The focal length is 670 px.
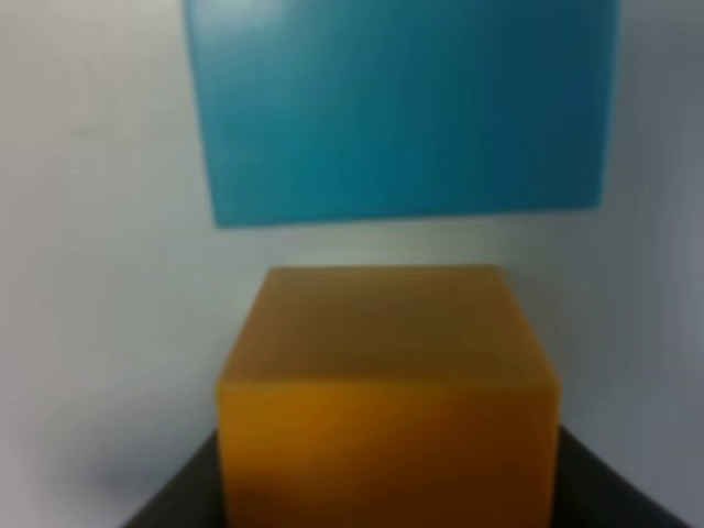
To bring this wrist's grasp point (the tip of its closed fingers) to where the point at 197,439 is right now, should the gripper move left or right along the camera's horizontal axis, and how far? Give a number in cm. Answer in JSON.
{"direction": "left", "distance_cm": 3.2}

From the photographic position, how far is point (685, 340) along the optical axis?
118 mm

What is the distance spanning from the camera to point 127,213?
0.106 metres

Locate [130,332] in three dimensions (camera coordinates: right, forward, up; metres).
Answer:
(-0.038, 0.115, -0.012)

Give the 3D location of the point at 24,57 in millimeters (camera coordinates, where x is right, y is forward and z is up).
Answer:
(-47, 96, 29)

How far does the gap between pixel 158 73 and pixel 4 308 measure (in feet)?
0.158

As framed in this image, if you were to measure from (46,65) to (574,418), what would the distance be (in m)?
0.107

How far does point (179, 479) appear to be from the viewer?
102 mm

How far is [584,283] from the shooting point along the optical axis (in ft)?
0.372

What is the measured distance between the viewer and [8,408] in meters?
0.120

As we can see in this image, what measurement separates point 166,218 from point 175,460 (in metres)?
0.040

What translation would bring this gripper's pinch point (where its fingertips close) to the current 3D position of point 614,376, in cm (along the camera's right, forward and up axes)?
(4.4, 0.1, 1.0)

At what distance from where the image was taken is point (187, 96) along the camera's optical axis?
100 millimetres

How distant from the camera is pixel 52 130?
3.96 inches

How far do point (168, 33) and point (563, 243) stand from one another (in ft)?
0.226

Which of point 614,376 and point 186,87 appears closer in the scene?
point 186,87

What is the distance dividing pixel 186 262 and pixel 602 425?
7.2cm

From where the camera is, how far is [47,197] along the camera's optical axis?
0.344ft

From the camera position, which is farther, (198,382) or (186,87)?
(198,382)

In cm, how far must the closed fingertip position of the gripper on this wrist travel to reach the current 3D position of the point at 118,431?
4.6

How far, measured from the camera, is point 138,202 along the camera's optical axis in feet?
0.346

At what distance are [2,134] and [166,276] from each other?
0.032 m

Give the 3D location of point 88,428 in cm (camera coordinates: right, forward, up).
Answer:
(-4.8, 12.2, -3.0)
